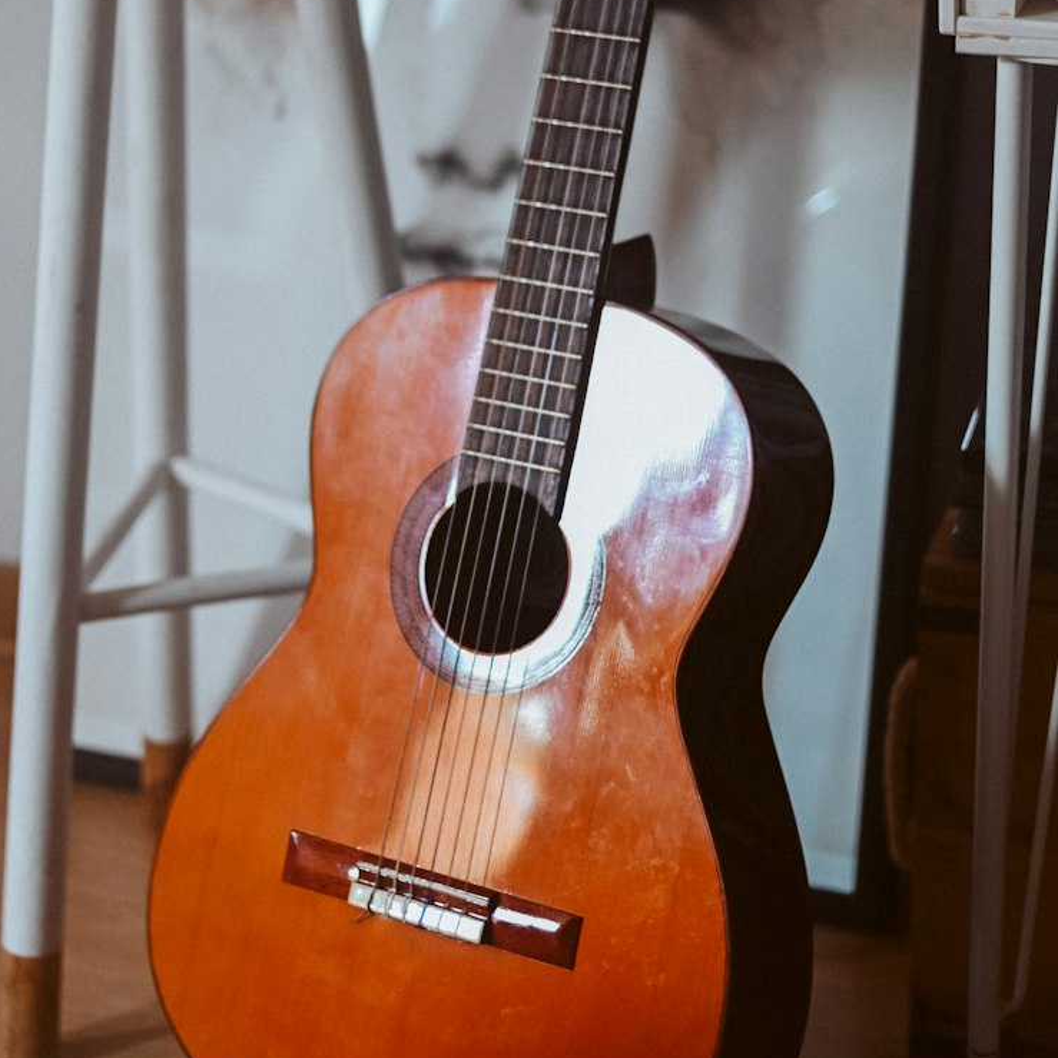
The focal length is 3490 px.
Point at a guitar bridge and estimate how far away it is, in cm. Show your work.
Pixel: (433, 899)
Edges: (285, 856), (576, 945)
Size in the image = sqrt((576 - 285)**2 + (945 - 856)**2) = 304 px
Actual size ~ 16.1 cm
Depth = focal length * actual size / size in the image = 3490 * 16.1 / 304 = 184.8 cm
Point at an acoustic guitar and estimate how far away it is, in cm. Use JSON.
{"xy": [537, 609], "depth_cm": 188.7}
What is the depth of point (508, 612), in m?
1.889
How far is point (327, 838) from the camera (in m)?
1.895
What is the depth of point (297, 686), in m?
1.928
